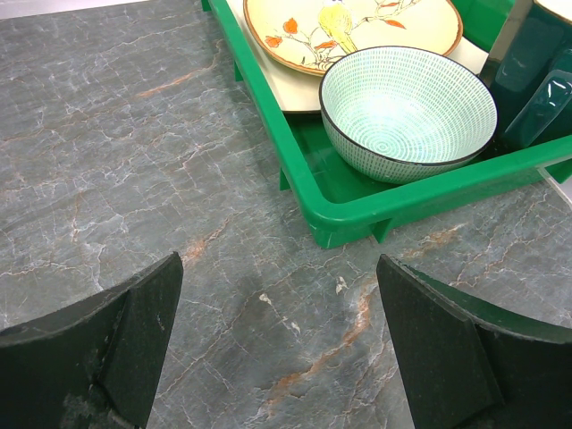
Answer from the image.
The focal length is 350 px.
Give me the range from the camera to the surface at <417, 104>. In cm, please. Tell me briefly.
Around 24.9 centimeters.
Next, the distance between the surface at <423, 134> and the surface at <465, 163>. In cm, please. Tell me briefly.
Roughly 5.8 centimeters.
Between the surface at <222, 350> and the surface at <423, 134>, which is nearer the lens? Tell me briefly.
The surface at <222, 350>, I think.
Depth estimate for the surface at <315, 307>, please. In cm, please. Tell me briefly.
21.0 centimeters or so.
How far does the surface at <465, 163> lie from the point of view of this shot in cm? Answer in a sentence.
The depth is 19.9 centimeters.
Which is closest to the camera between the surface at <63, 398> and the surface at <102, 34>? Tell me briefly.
Should be the surface at <63, 398>.
